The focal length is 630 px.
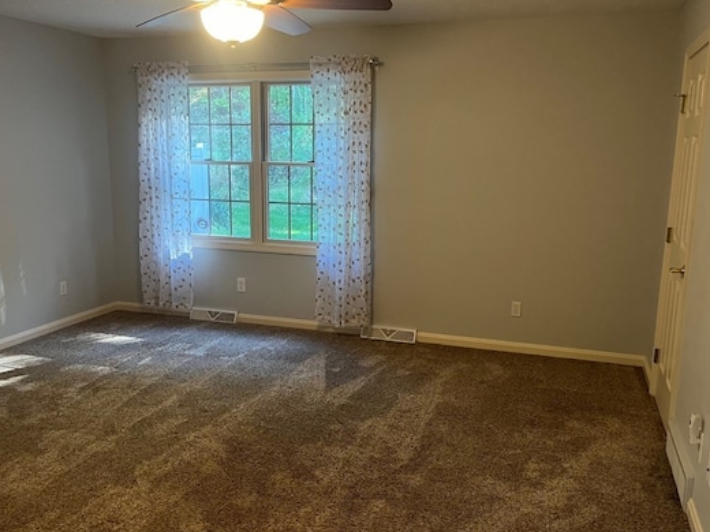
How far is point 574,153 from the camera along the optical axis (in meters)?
4.54

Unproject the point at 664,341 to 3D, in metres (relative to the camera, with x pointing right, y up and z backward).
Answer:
(1.91, -0.47, -3.94)

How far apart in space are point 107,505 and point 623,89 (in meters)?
4.05

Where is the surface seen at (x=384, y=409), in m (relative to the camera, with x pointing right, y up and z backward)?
(0.17, -0.86, -3.76)

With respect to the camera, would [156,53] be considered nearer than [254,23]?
No

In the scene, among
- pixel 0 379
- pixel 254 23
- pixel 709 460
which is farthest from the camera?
pixel 0 379

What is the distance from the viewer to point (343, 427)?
3508 mm

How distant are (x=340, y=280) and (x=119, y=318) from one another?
2114 millimetres

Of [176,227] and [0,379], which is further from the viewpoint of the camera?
[176,227]

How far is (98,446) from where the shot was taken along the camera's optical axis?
323 centimetres

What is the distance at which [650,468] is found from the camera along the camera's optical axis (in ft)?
10.3

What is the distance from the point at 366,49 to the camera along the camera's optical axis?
4859 millimetres

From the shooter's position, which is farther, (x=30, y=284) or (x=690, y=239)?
(x=30, y=284)

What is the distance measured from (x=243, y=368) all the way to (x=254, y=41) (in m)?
2.67

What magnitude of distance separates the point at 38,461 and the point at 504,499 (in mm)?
2252

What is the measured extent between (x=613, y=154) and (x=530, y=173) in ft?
1.86

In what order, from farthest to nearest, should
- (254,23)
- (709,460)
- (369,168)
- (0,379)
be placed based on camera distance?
1. (369,168)
2. (0,379)
3. (254,23)
4. (709,460)

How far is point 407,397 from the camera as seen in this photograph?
156 inches

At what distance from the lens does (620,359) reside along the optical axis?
464cm

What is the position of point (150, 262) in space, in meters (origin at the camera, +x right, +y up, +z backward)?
(-1.86, 0.03, -5.65)

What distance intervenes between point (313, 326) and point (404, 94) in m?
2.05

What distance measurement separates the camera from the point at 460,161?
4794mm

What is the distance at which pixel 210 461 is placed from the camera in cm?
310
